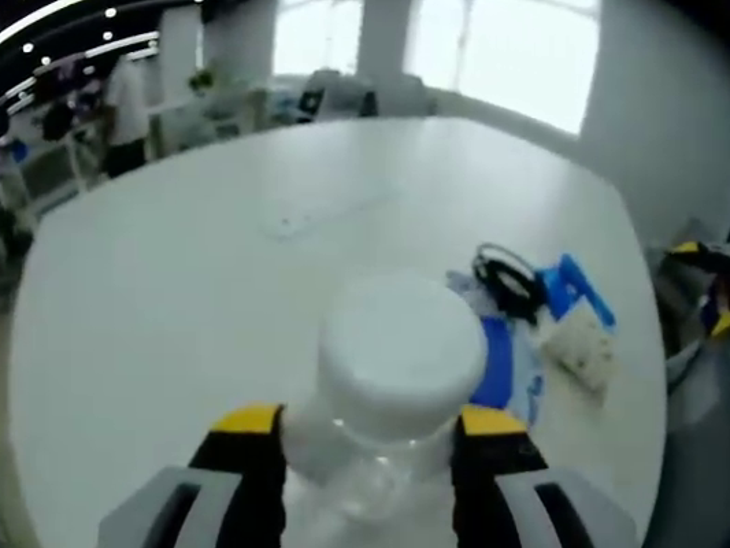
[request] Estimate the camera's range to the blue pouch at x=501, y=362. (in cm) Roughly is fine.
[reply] 24
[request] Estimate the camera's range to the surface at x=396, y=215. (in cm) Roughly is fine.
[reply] 46
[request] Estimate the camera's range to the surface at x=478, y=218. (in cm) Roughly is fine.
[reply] 50
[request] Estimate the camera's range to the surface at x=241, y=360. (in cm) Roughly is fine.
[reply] 23
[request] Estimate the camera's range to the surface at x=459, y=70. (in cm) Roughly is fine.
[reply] 208
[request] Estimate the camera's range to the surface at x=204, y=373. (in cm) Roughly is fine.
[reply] 21
